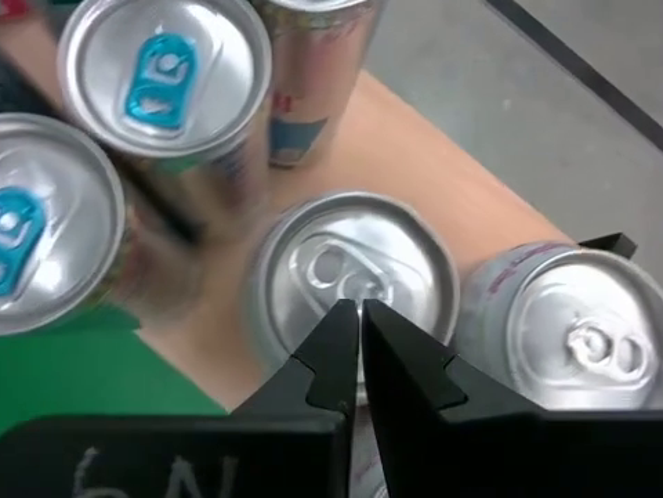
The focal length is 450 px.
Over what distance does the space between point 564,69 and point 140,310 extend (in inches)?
64.84

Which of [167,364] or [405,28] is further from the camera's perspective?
[405,28]

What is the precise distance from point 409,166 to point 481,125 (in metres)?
1.229

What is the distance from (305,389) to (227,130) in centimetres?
7.3

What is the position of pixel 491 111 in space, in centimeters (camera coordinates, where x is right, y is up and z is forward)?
(49.3, 42.5, 138.3)

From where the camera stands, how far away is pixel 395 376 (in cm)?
7.6

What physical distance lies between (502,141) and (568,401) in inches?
54.18

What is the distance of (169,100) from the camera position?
111 millimetres

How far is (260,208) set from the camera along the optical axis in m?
0.217

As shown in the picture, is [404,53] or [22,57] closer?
[22,57]

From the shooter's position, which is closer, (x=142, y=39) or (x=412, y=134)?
(x=142, y=39)

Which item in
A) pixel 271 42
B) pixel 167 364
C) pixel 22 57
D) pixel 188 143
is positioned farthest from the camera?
pixel 167 364

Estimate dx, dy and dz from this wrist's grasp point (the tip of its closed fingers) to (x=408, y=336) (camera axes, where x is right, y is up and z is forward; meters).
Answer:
(0.005, 0.001, -0.026)

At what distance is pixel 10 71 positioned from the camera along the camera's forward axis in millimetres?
127

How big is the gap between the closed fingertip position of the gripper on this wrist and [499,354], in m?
0.045

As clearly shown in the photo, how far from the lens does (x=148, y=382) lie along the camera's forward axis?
36.1 centimetres

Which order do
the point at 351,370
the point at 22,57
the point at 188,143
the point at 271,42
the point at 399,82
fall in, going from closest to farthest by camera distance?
the point at 351,370
the point at 188,143
the point at 271,42
the point at 22,57
the point at 399,82

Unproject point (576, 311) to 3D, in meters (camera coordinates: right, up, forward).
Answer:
(0.071, -0.018, 0.130)

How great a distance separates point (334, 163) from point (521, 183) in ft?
4.093

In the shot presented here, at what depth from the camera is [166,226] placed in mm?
167

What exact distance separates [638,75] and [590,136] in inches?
12.14

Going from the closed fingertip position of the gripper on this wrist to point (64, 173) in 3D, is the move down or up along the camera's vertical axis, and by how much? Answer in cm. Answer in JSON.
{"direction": "up", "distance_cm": 3.6}

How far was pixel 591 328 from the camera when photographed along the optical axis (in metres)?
0.129

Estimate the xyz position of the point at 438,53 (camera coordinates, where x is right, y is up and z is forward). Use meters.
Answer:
(0.334, 0.609, 1.391)

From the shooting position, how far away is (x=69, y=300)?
3.98 inches

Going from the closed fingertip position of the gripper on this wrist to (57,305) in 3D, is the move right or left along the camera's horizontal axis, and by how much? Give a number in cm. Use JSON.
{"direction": "left", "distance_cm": 7.1}

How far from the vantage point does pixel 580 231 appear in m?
1.350
